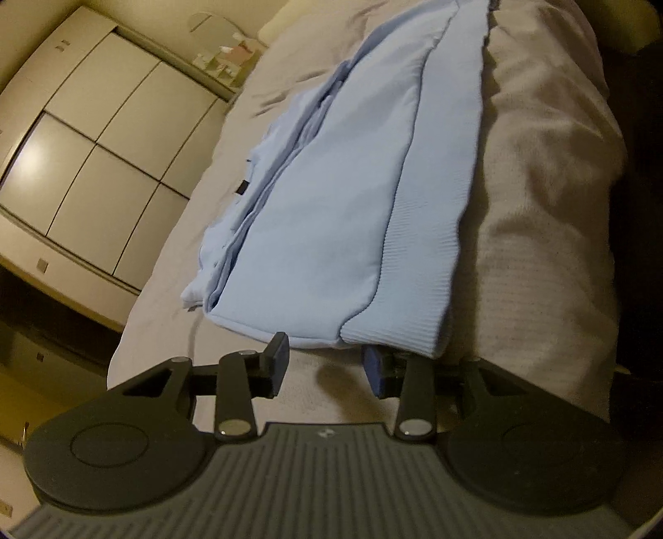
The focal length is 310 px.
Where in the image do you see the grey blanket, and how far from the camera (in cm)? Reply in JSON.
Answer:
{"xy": [538, 232], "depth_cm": 10.4}

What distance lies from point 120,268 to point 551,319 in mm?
2237

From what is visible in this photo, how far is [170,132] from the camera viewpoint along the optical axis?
6.250 ft

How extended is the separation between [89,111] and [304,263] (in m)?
2.44

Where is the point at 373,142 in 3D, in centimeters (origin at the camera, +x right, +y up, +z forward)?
(3.3, 9.3, 20.4)

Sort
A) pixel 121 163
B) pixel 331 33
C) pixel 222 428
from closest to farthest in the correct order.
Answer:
pixel 222 428 → pixel 331 33 → pixel 121 163

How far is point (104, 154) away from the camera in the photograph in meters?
1.65

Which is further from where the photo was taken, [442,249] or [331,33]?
[331,33]

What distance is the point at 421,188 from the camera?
14.7 cm

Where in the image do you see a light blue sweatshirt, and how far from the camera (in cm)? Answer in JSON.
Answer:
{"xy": [331, 215], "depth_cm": 19.7}

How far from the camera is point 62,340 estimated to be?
2.19 m

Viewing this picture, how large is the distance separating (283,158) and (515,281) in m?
0.32

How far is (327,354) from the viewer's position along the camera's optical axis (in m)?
0.16

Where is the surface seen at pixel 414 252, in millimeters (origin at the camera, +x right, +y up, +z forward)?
(38, 10, 132)

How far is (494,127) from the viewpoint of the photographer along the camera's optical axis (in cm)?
13.3

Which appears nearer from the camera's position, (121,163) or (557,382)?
(557,382)

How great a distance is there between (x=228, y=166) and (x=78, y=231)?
160.1cm

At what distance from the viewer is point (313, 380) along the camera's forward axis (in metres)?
0.16

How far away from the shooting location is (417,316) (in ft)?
0.36
